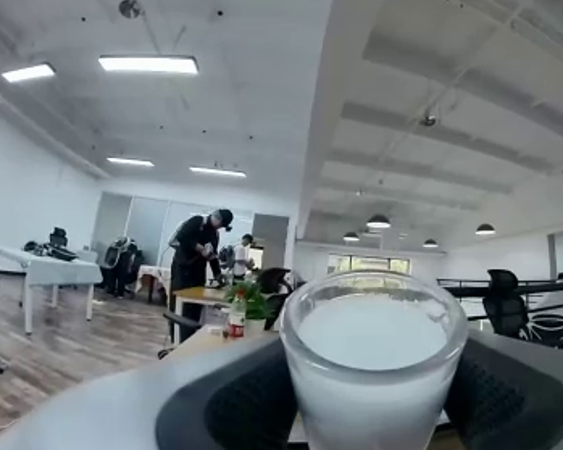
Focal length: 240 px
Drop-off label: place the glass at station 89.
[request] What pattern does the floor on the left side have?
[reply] It has a wood-plank pattern in brownish and greyish tones.
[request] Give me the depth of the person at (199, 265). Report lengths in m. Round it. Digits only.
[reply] 3.1
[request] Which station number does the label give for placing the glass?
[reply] Station 89
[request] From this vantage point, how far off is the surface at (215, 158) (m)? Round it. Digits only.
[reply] 6.6
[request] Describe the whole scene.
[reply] A clear glass holding a white substance stands in the foreground between dark gripper parts. Behind it is a large, open indoor room with tables, office chairs, a green plant and people, including one in dark clothes and a cap. The ceiling is pale, with bright rectangular lights on the left and dome-shaped hanging lamps on the right.
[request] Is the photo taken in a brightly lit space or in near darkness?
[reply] A brightly lit space
